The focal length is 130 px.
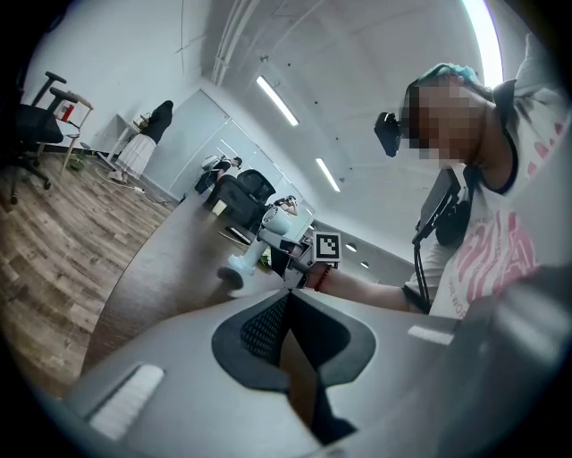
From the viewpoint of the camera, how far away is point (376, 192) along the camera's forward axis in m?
3.908

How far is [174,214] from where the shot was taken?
0.333 meters

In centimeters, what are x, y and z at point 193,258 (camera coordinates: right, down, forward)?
(-19.6, 6.9, 24.1)

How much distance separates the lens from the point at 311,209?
5.156m

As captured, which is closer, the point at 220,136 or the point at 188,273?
the point at 188,273

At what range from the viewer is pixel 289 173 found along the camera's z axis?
4.111 meters

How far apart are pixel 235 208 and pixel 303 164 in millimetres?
3910

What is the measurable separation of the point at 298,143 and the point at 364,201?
10.051 ft

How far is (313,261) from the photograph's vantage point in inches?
10.72

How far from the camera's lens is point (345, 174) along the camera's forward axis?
4.236 metres

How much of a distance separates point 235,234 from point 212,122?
137.00 inches

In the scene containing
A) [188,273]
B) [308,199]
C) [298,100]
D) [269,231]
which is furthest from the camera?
[308,199]

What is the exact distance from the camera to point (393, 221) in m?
3.369

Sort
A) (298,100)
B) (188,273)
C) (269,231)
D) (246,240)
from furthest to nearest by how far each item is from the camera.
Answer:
(298,100)
(246,240)
(269,231)
(188,273)

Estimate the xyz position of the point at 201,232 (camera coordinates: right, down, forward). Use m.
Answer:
(-0.274, 0.021, 0.381)

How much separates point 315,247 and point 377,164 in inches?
153.76

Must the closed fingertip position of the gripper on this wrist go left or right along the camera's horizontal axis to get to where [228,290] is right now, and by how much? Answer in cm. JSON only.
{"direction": "left", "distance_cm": 12.7}

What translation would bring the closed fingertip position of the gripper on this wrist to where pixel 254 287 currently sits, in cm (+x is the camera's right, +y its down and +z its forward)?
(-9.6, 10.6, 21.2)

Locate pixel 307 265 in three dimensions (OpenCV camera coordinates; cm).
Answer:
(4.1, 8.4, 27.5)

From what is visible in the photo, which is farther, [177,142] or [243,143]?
[243,143]

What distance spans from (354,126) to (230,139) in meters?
2.984

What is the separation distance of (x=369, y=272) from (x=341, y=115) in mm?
7417

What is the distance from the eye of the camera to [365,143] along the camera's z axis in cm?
269.9

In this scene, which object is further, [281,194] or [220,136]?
[281,194]

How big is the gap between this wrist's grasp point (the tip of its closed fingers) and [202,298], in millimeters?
163

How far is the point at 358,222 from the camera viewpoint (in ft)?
13.455

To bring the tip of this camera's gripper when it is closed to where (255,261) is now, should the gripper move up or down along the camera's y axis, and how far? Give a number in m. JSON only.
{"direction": "down", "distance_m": 0.044}
